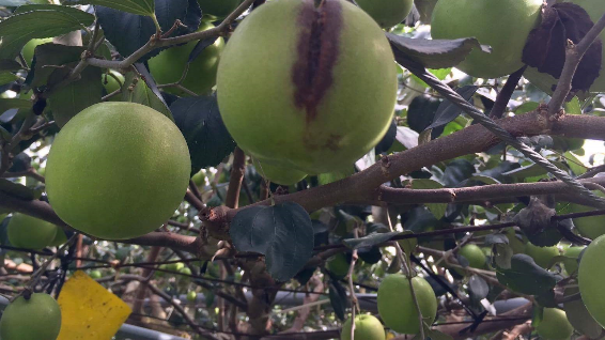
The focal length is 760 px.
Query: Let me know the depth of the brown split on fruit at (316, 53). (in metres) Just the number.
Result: 0.236
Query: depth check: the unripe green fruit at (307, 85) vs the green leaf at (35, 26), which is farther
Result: green leaf
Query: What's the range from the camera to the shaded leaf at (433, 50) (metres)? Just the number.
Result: 0.262
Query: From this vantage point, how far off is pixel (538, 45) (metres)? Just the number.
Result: 0.358
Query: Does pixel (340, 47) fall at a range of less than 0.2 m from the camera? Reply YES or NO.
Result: NO
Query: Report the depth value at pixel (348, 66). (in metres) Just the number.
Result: 0.236
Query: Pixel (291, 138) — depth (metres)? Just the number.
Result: 0.237
